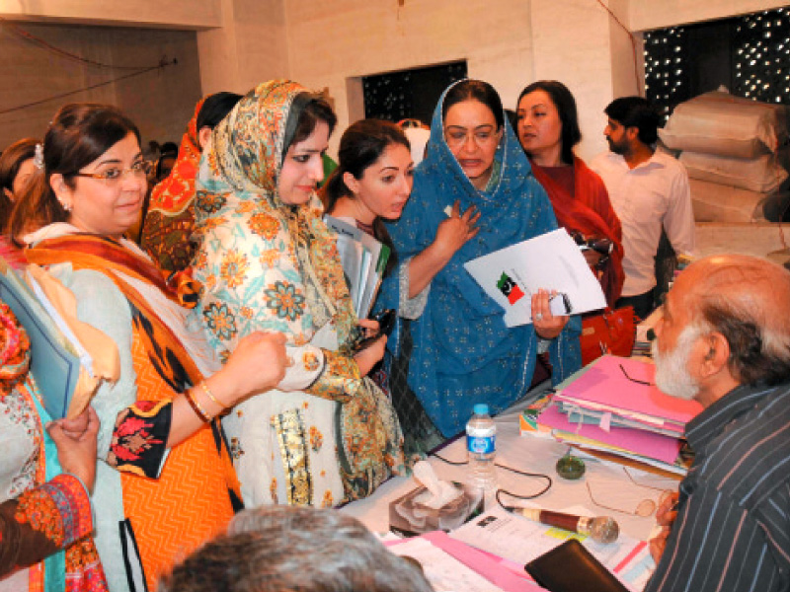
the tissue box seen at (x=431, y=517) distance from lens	2.16 metres
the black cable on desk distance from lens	2.35 metres
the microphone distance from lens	2.15 metres
